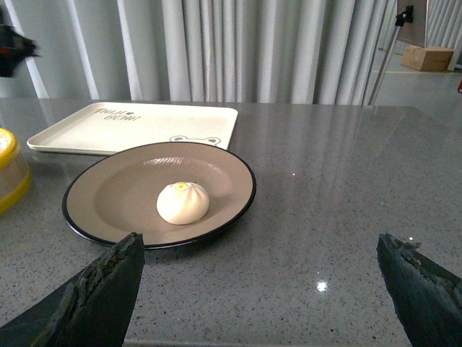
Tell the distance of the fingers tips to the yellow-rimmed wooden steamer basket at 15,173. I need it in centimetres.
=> Roughly 42.0 cm
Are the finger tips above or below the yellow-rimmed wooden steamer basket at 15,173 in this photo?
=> Below
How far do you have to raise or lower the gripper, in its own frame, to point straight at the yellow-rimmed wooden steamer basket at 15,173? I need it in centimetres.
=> Down by 12.2 cm
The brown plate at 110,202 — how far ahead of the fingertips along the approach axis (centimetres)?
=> Roughly 21.3 cm
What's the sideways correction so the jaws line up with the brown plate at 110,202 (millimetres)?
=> Left by 158 mm
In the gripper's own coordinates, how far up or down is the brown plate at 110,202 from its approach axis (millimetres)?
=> Down by 133 mm
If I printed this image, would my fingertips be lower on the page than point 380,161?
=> Yes
